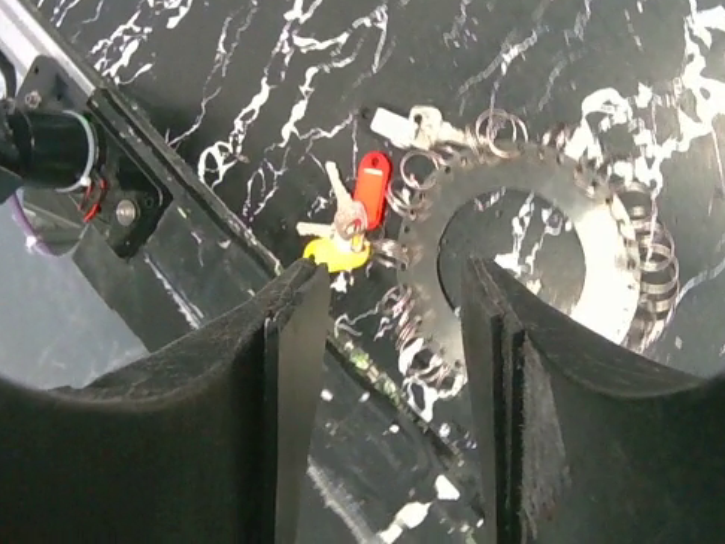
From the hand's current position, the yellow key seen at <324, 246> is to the left.
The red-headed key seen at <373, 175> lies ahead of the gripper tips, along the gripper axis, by 16 centimeters.
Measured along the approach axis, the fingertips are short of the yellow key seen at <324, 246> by 13 centimeters.
